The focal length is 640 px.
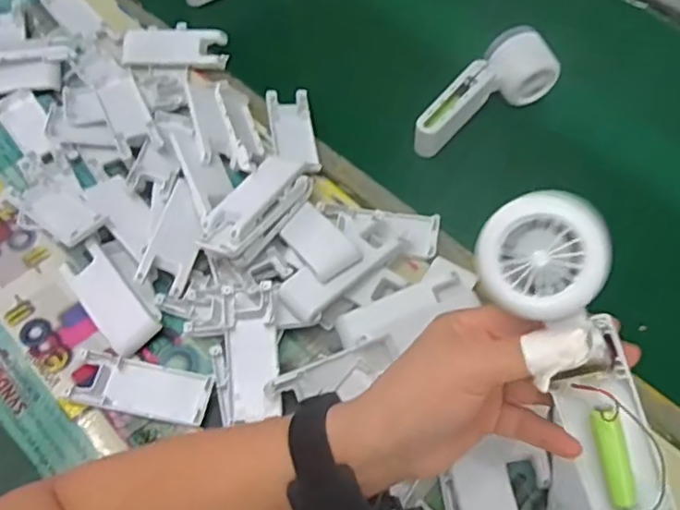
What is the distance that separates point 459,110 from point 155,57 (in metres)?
0.307

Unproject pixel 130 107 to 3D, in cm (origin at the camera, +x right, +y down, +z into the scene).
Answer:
(-19.3, -13.6, 59.0)

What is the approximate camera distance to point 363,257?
0.499 m

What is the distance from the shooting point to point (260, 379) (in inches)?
18.36

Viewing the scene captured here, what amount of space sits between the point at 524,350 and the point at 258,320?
23.7 cm

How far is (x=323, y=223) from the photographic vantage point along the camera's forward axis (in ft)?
1.689

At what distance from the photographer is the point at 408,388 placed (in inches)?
11.89

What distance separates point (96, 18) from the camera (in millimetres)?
669

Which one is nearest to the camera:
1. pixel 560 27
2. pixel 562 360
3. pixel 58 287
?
pixel 562 360

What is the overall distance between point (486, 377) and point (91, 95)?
470 mm

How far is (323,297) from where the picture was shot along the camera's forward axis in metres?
0.486

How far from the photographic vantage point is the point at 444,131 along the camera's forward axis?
601 millimetres

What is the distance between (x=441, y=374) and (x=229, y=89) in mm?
400

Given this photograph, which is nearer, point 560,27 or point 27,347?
point 27,347

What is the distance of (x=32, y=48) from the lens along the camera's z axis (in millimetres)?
640

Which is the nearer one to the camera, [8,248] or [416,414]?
[416,414]

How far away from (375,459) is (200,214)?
278 millimetres

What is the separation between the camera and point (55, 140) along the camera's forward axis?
0.586 m

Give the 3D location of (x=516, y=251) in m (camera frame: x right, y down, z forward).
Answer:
(0.082, -0.002, 0.298)

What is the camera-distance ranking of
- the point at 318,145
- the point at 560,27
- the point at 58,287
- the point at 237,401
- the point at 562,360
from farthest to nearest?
the point at 560,27, the point at 318,145, the point at 58,287, the point at 237,401, the point at 562,360

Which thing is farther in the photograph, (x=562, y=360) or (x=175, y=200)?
(x=175, y=200)

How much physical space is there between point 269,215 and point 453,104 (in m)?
0.210

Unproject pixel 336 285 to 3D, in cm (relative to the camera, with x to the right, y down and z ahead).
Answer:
(-0.2, 2.3, 49.1)
